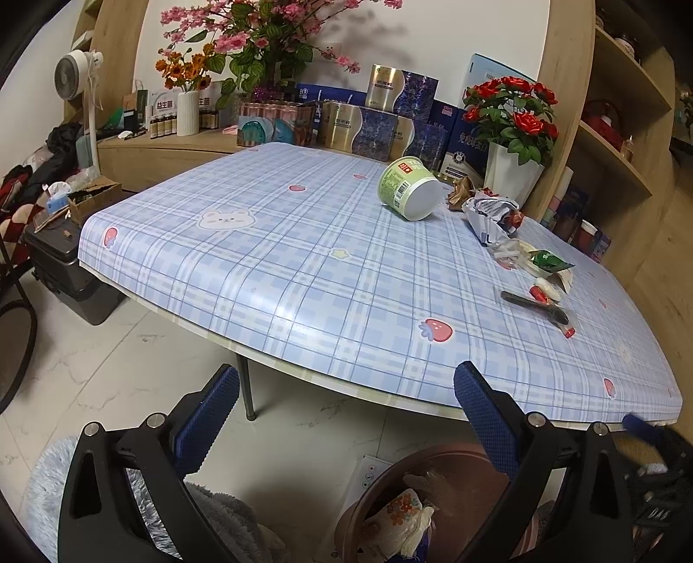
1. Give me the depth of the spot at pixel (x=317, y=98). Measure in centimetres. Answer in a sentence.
The spot at pixel (x=317, y=98) has a depth from the camera of 80.5cm.
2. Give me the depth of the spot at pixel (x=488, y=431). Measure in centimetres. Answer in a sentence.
The spot at pixel (x=488, y=431) has a depth from the camera of 7.3cm.
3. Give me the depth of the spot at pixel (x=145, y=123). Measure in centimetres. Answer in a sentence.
The spot at pixel (x=145, y=123) has a depth from the camera of 95.5cm.
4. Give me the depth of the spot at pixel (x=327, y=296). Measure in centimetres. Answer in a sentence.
The spot at pixel (x=327, y=296) has a depth from the camera of 21.1cm.
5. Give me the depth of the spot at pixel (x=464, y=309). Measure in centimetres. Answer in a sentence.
The spot at pixel (x=464, y=309) has a depth from the camera of 23.5cm.
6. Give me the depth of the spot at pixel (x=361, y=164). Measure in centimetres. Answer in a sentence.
The spot at pixel (x=361, y=164) has a depth from the camera of 57.6cm.
